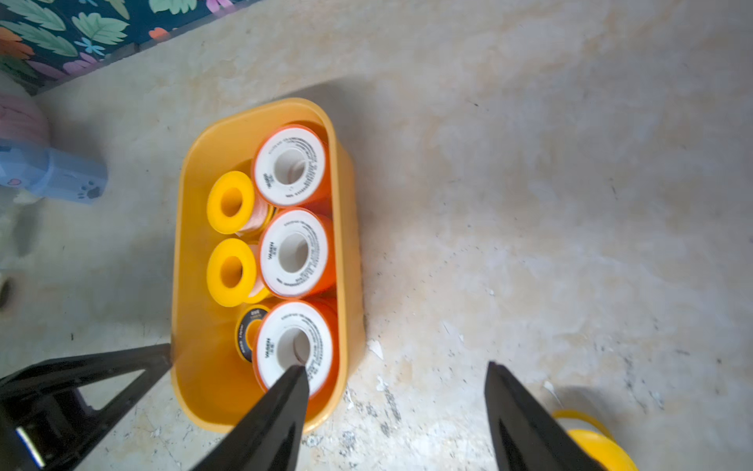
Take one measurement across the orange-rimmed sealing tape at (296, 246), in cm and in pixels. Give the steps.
Real size ≈ 7.0 cm
Edge pixels: (294, 208), (299, 297)
Size in pixels = sqrt((299 - 294)^2 + (297 - 208)^2) = 89 px
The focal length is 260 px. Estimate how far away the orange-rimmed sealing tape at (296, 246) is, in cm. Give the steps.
Distance from the camera = focal length * real size / size in pixels = 260 * 7.0 / 89 = 20.4 cm
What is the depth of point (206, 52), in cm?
36.3
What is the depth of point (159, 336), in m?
0.318
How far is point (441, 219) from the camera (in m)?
0.239
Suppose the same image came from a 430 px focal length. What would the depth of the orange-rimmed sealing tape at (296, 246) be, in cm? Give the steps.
Distance from the camera = focal length * real size / size in pixels = 430 * 7.0 / 89 = 33.8 cm
